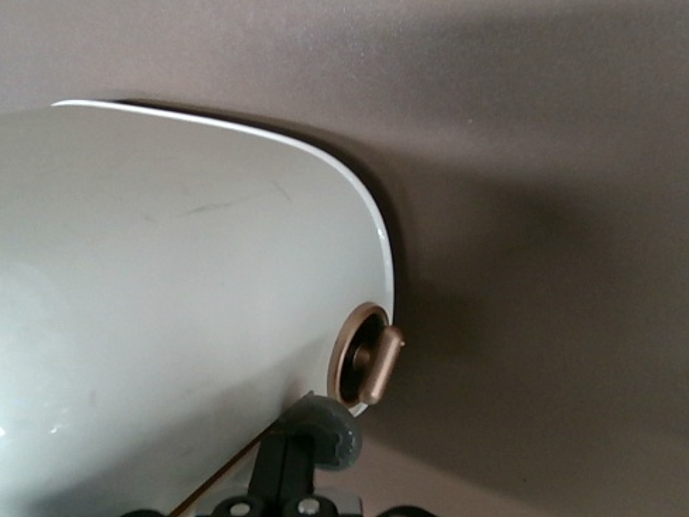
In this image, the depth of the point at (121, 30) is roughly 26.7 cm.
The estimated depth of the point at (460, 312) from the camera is 21.8 cm.
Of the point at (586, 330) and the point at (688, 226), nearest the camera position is the point at (688, 226).
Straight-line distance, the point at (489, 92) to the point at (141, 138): 12.3 cm.
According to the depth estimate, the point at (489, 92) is 18.5 cm from the camera.
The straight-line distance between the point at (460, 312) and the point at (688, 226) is 8.4 cm.
